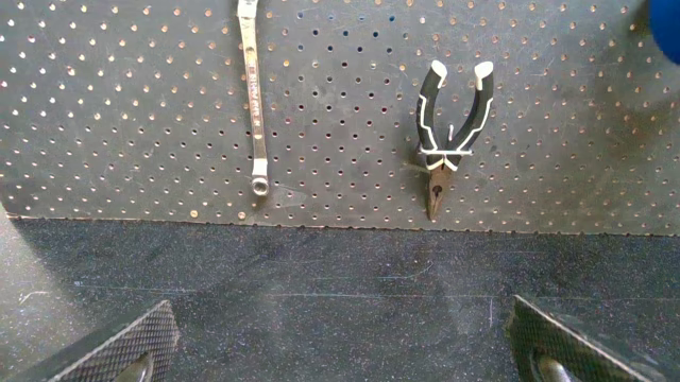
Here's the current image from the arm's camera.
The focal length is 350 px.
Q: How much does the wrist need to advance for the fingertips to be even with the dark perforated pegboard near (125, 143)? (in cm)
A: 24.1
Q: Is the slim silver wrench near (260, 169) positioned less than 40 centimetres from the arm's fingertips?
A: Yes
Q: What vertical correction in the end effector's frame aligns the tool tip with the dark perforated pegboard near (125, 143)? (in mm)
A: down by 35
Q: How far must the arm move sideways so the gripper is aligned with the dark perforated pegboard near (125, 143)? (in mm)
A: left by 222
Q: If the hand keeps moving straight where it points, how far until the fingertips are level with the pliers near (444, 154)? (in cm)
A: 22.1
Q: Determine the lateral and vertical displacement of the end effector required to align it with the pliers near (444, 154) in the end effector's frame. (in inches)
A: right by 3.3 and down by 1.2
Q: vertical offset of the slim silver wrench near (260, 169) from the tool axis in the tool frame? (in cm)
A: down by 5.7
